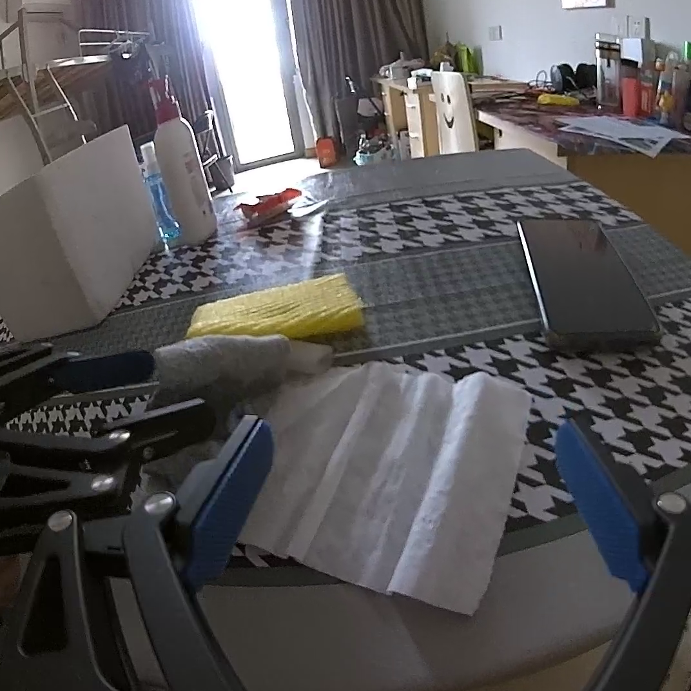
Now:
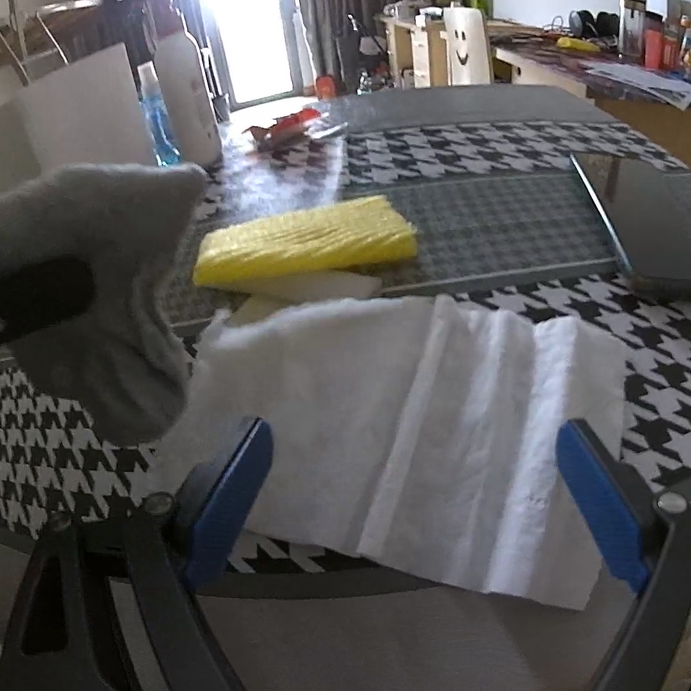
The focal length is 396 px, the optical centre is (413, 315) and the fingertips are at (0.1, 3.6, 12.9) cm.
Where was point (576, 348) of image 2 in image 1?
[479, 400]
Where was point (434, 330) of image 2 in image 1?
[365, 391]
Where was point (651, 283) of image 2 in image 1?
[565, 339]
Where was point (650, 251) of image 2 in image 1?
[571, 309]
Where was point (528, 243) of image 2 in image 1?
[464, 310]
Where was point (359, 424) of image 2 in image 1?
[298, 463]
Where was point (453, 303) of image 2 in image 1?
[387, 367]
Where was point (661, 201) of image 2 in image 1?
[590, 262]
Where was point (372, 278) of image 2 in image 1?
[324, 347]
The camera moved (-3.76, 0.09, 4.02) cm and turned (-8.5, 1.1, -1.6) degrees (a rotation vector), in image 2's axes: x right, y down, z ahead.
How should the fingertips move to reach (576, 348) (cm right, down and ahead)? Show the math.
In image 1: (479, 400)
Lens distortion: too large to triangulate
Depth ~ 15.0 cm
Right of the camera ~ 6.6 cm
Down from the camera ~ 1.3 cm
From the fingertips = (right, down, depth) - fingertips = (6.6, 1.3, 15.0) - (0.1, 3.6, 12.9) = (6.5, -2.3, 2.1) cm
Would the fingertips close on that exact spot? no
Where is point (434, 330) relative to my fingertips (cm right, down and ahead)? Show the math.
In image 1: (365, 391)
Lens distortion: small
Corrected for the turn = (365, 391) rotated by (8.5, -1.1, 1.6) degrees = (357, 330)
Shift in x = 357 - 434 = -77 px
Pixels from centre = 357 - 413 = -56 px
Depth = (focal length * move right - pixels from centre * move ahead) / shift = (396 * (-3.76) - (-56) * 4.02) / (-77) = (-1488.96 - (-225.12)) / (-77) = -1263.84 / (-77) = 16.4 cm
Right of the camera = (x - centre x) * depth / focal length = (434 - 413) * 16.4 / 396 = 0.9 cm
Down from the camera = (y - centre y) * depth / focal length = (330 - 315) * 16.4 / 396 = 0.6 cm
From the fingertips = (right, down, depth) - fingertips = (0.9, 0.6, 16.4) - (0.1, 3.6, 12.9) = (0.8, -3.0, 3.5) cm
Would the fingertips close on that exact spot? no
